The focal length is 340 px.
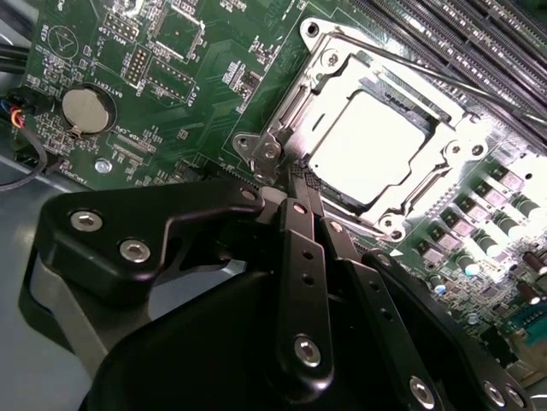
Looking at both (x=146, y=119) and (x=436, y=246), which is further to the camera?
(x=436, y=246)

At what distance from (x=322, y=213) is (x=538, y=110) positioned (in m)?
0.106

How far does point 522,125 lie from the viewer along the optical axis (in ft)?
0.489

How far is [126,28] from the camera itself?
0.446ft

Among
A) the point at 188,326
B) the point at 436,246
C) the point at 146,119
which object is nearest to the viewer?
the point at 188,326

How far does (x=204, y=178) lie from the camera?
0.162 metres

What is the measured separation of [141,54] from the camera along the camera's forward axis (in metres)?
0.141

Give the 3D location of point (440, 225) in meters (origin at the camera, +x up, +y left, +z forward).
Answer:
(-0.012, -0.089, 0.177)

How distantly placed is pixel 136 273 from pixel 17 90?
121mm

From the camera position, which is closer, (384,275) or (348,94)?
(384,275)

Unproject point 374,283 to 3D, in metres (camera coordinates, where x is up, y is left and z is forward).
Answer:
(-0.023, -0.029, 0.097)

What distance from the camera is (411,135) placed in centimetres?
14.7

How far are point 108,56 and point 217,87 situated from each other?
47 mm

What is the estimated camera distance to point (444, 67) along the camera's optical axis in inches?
5.43

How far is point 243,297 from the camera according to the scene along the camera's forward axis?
0.081 m

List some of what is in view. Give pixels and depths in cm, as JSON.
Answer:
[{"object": "lever", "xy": [414, 66], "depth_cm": 13.9}]

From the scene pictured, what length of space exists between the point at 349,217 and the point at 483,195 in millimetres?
65

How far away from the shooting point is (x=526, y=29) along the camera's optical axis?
0.131 m
